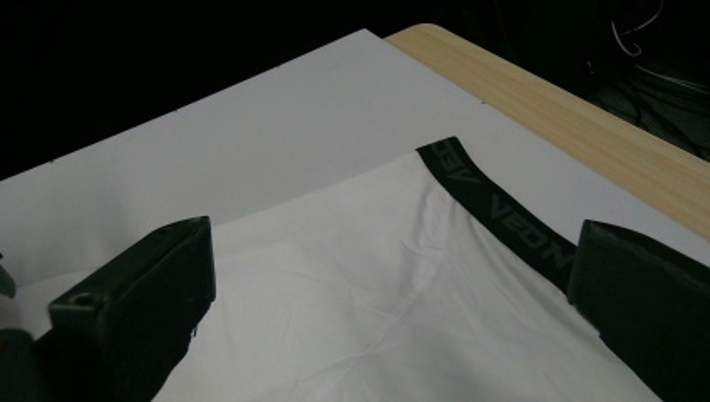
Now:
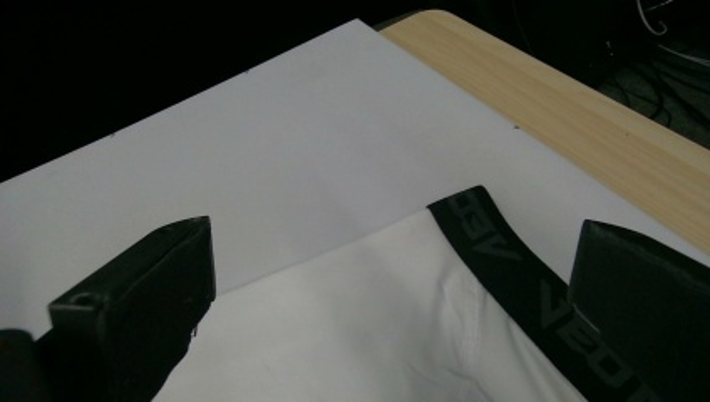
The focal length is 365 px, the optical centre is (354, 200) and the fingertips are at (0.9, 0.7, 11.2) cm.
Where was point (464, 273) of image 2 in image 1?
[441, 190]
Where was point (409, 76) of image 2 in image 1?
[405, 68]
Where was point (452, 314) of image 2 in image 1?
[432, 213]
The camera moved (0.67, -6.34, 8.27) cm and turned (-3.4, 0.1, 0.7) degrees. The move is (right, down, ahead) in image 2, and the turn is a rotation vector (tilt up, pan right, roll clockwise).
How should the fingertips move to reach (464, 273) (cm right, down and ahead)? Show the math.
In image 1: (441, 190)
Lens distortion: small
Without the rotation = (441, 190) rotated by (3.4, -0.1, -0.7) degrees = (440, 167)
Shift in y = 167 − 273 = -106 px
Pixels from centre = 167 − 200 = -33 px
Depth = (focal length × move down − pixels from centre × move ahead) ÷ shift = (365 × (-6.34) − (-33) × 8.27) ÷ (-106) = (-2314.1 − (-272.91)) ÷ (-106) = -2041.19 ÷ (-106) = 19.3 cm
Right of the camera = (x − centre x) × depth ÷ focal length = (464 − 354) × 19.3 ÷ 365 = 5.8 cm
Down from the camera = (y − centre y) × depth ÷ focal length = (273 − 200) × 19.3 ÷ 365 = 3.9 cm
Offset = (right, down, depth) − fingertips = (5.8, 3.9, 19.3) − (0.9, 0.7, 11.2) = (4.9, 3.2, 8.1) cm
Would closing now pinch that exact spot? no
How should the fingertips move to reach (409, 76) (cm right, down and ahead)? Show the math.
In image 1: (405, 68)
Lens distortion: small
Without the rotation = (405, 68) rotated by (3.4, -0.1, -0.7) degrees = (404, 42)
Shift in y = 42 − 76 = -34 px
Pixels from centre = 42 − 200 = -158 px
Depth = (focal length × move down − pixels from centre × move ahead) ÷ shift = (365 × (-6.34) − (-158) × 8.27) ÷ (-34) = (-2314.1 − (-1306.66)) ÷ (-34) = -1007.44 ÷ (-34) = 29.6 cm
Right of the camera = (x − centre x) × depth ÷ focal length = (409 − 354) × 29.6 ÷ 365 = 4.5 cm
Down from the camera = (y − centre y) × depth ÷ focal length = (76 − 200) × 29.6 ÷ 365 = -10.1 cm
Offset = (right, down, depth) − fingertips = (4.5, -10.1, 29.6) − (0.9, 0.7, 11.2) = (3.6, -10.8, 18.4) cm
Would closing now pinch that exact spot? no
